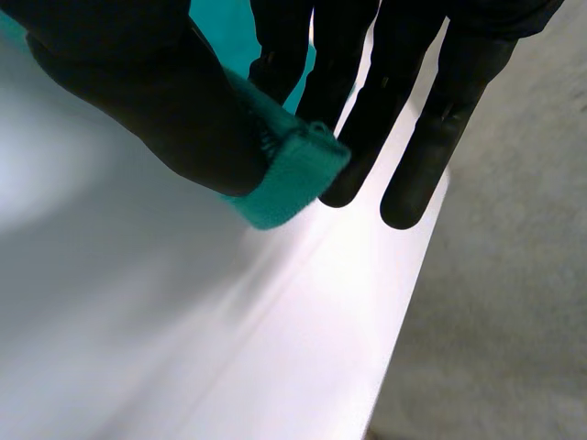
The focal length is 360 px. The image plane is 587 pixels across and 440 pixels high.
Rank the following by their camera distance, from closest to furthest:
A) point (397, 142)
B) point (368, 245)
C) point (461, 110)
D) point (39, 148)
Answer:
point (461, 110)
point (39, 148)
point (368, 245)
point (397, 142)

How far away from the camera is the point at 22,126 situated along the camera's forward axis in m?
0.19

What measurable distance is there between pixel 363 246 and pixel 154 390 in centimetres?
23.9

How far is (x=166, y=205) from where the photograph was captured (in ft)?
0.76

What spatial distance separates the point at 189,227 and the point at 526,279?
0.71m

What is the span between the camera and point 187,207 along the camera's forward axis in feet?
0.79

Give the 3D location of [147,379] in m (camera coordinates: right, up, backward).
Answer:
(-0.075, -0.085, -0.187)

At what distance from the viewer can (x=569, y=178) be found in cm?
58.0

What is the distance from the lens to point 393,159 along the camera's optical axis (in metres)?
0.50

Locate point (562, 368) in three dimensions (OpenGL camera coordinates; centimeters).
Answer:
(57.6, -32.2, -75.7)

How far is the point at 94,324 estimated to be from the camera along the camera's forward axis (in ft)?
0.59

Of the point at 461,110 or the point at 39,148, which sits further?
the point at 39,148

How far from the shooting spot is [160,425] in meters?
0.18

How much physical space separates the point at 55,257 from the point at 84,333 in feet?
0.13

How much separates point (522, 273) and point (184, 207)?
0.70 metres

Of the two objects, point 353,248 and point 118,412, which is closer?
point 118,412

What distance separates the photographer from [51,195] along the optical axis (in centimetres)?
18.6
